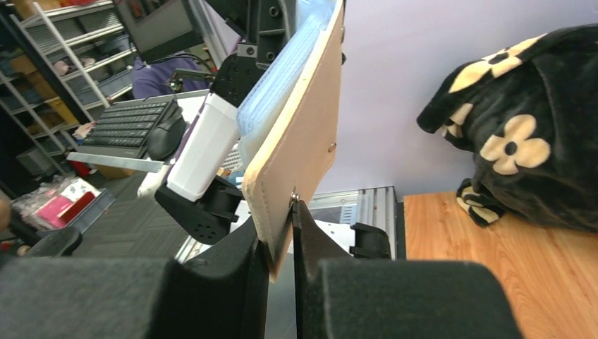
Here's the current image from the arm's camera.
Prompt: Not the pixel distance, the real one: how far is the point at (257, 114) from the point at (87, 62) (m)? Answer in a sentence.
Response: My estimate is 4.433 m.

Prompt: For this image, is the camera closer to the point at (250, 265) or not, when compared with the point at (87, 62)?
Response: yes

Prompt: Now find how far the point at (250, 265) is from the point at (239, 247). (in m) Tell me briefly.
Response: Estimated: 0.007 m.

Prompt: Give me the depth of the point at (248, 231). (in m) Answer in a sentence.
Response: I'd say 0.102 m.

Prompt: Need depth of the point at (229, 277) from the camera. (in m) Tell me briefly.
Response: Approximately 0.058 m.

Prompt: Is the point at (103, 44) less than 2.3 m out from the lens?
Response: no

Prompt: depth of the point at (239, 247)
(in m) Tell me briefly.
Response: Roughly 0.087 m.

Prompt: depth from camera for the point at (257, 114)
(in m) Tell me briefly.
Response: Close to 0.108 m.

